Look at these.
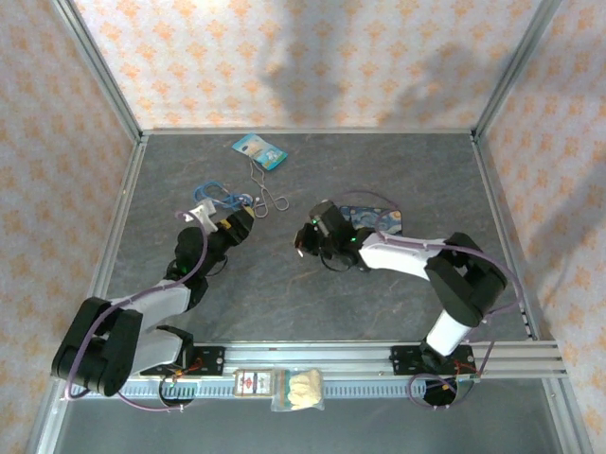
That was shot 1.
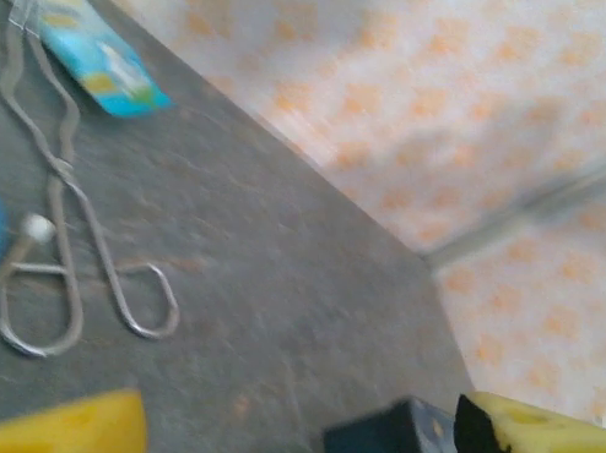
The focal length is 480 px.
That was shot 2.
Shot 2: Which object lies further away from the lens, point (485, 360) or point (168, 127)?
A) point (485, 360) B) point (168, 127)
A) point (485, 360)
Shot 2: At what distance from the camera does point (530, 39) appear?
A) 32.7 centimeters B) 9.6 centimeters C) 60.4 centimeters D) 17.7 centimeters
C) 60.4 centimeters
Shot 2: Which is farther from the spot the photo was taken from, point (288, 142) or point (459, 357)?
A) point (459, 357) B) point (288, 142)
A) point (459, 357)
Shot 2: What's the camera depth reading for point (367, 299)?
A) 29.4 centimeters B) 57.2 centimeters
B) 57.2 centimeters
